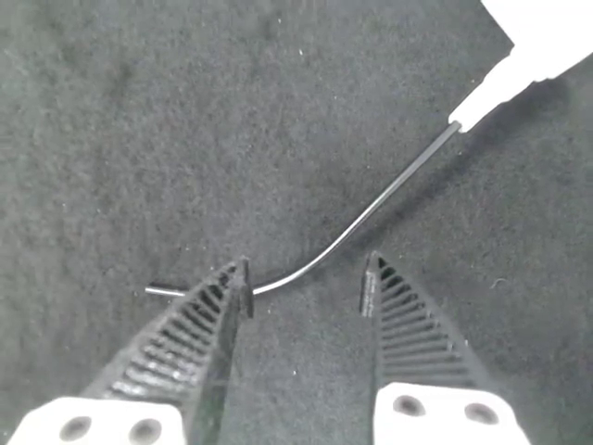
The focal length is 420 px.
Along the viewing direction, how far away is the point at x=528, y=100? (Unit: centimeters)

Depth: 14.5 cm.

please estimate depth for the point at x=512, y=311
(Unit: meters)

The camera is 0.145 m from the point at x=512, y=311.

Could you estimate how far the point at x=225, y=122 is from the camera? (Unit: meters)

That's 0.158 m.

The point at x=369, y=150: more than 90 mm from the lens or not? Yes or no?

Yes.

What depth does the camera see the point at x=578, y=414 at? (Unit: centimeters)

14.2 cm, roughly.

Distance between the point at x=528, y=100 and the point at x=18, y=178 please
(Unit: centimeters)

Close to 19.2 cm.

